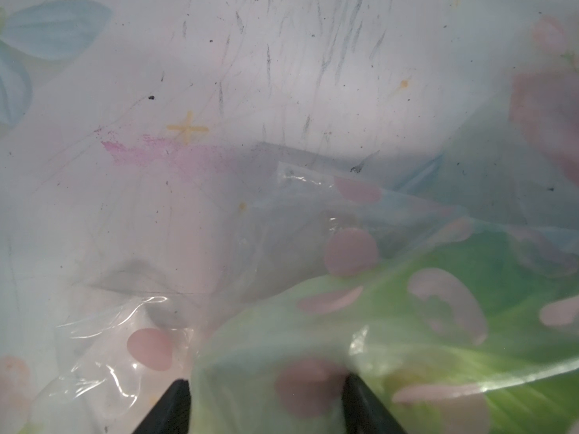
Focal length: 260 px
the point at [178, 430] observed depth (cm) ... 7.3
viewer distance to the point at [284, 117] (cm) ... 16.1
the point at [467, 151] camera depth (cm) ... 17.7
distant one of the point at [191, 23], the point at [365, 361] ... point at [191, 23]
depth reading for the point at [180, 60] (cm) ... 15.4
